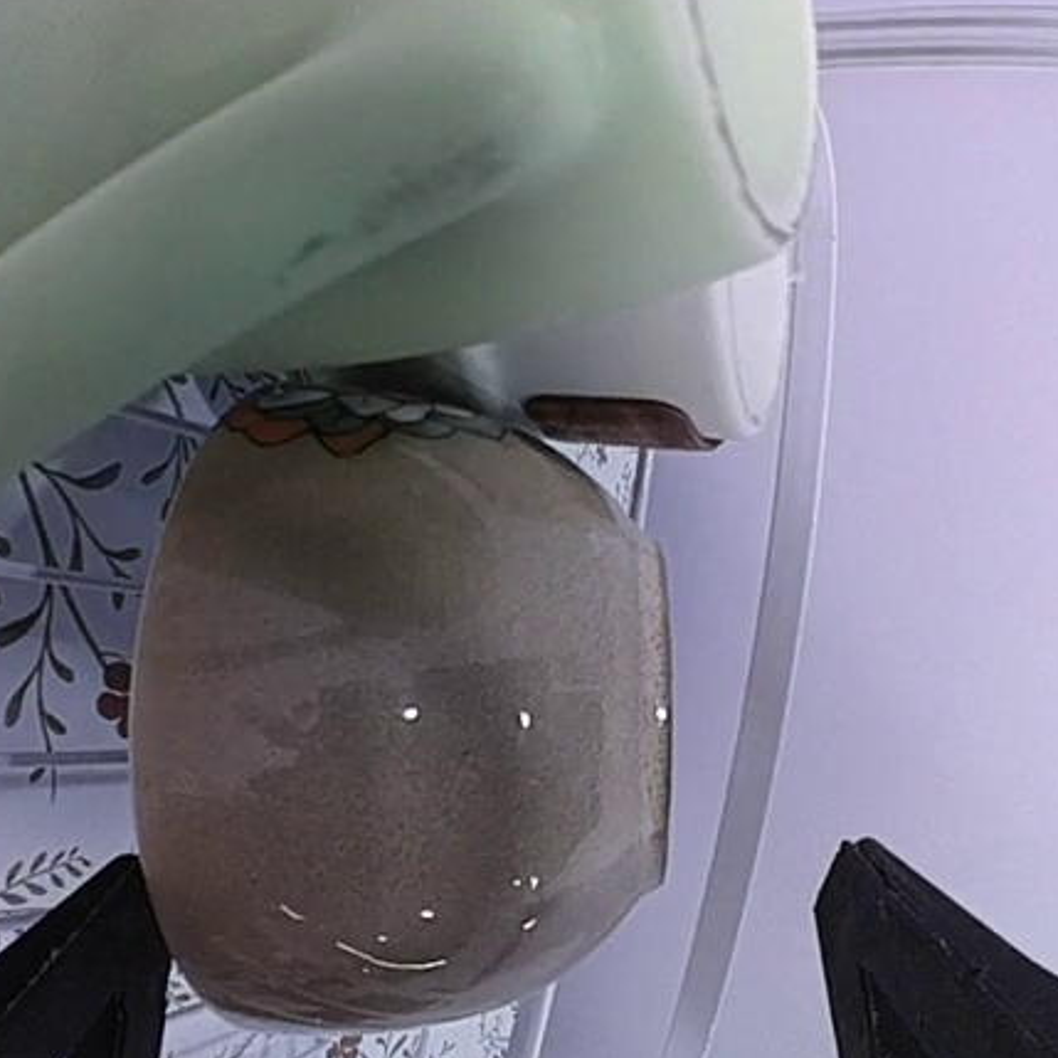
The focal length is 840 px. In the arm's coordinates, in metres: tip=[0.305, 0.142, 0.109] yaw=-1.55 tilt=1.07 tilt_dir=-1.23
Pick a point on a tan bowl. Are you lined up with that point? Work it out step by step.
Tan bowl: at (395, 726)
Spot straight below the gripper: (495, 903)
Error right in the image ≈ -0.011 m
Error up in the image ≈ 0.029 m
Image right, in the arm's axes = (cos(yaw), sin(yaw)) = (cos(-1.55), sin(-1.55)) = (0.021, -1.000)
Image up, in the arm's axes = (-sin(yaw), cos(yaw)) = (1.000, 0.021)
Move = error right × image right + error up × image up = -0.011 × (0.021, -1.000) + 0.029 × (1.000, 0.021) = (0.029, 0.012) m
New position = tip + move = (0.305, 0.142) + (0.029, 0.012) = (0.334, 0.154) m
Length of the move = √(0.029² + 0.012²) = 0.031 m
Lined up (within 0.02 m)? 0.031 ≥ 0.02, so no
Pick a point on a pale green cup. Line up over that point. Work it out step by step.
Pale green cup: at (309, 159)
Spot straight below the gripper: (495, 903)
Error right in the image ≈ -0.036 m
Error up in the image ≈ 0.078 m
Image right, in the arm's axes = (cos(yaw), sin(yaw)) = (cos(-1.55), sin(-1.55)) = (0.021, -1.000)
Image up, in the arm's axes = (-sin(yaw), cos(yaw)) = (1.000, 0.021)
Move = error right × image right + error up × image up = -0.036 × (0.021, -1.000) + 0.078 × (1.000, 0.021) = (0.077, 0.038) m
New position = tip + move = (0.305, 0.142) + (0.077, 0.038) = (0.382, 0.180) m
Length of the move = √(0.077² + 0.038²) = 0.086 m
Lined up before the move (within 0.02 m)? 0.086 ≥ 0.02, so no
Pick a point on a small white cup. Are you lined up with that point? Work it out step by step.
Small white cup: at (691, 368)
Spot straight below the gripper: (495, 903)
Error right in the image ≈ 0.051 m
Error up in the image ≈ 0.062 m
Image right, in the arm's axes = (cos(yaw), sin(yaw)) = (cos(-1.55), sin(-1.55)) = (0.021, -1.000)
Image up, in the arm's axes = (-sin(yaw), cos(yaw)) = (1.000, 0.021)
Move = error right × image right + error up × image up = 0.051 × (0.021, -1.000) + 0.062 × (1.000, 0.021) = (0.063, -0.050) m
New position = tip + move = (0.305, 0.142) + (0.063, -0.050) = (0.368, 0.092) m
Length of the move = √(0.063² + (-0.050)²) = 0.080 m
Lined up (within 0.02 m)? 0.080 ≥ 0.02, so no
